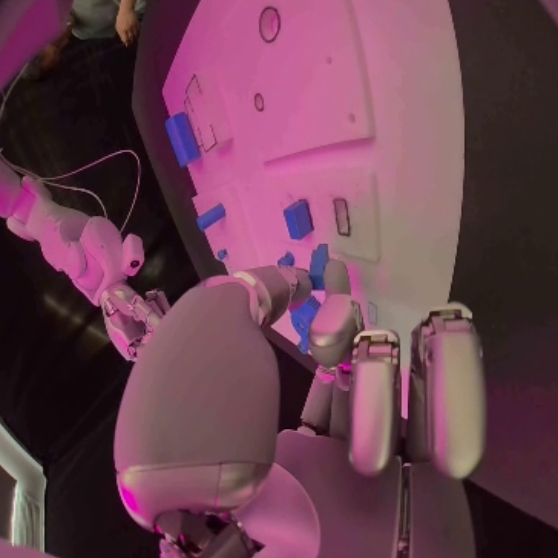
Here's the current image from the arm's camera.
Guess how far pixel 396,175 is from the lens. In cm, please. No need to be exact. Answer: Roughly 11 cm.
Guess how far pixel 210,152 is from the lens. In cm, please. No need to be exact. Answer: Roughly 25 cm.
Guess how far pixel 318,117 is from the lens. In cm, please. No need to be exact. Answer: Roughly 12 cm.
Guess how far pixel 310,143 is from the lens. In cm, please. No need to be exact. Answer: Roughly 13 cm.
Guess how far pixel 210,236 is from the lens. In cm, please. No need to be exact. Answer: Roughly 36 cm.
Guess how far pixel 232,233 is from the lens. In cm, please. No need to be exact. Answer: Roughly 29 cm.
